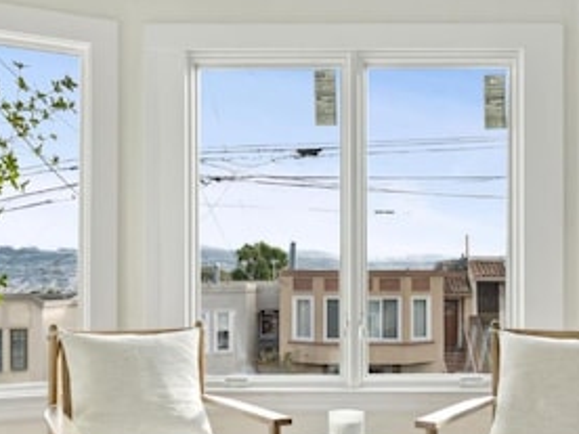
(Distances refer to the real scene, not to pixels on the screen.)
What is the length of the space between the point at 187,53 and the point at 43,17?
2.08 ft

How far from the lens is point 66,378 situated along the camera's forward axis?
2928 mm

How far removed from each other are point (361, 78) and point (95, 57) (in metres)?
1.21

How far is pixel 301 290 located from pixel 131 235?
82 cm

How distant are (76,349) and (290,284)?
1169mm

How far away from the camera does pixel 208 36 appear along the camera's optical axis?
3722 mm

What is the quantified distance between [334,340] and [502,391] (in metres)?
1.03

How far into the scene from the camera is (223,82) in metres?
3.82

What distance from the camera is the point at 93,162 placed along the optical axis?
3647 millimetres

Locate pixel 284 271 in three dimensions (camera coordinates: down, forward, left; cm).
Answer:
(26, 377, 2)

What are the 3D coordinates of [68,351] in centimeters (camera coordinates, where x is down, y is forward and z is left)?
(49, 291, 79)

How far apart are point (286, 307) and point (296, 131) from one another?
32.5 inches

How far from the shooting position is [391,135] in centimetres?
378

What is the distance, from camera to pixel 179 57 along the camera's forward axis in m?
3.74

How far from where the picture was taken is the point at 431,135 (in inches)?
149

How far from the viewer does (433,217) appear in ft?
12.3

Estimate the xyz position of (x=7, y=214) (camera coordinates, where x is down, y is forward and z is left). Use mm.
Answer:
(-4, 3587, 1230)

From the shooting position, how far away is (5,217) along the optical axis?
11.8 ft
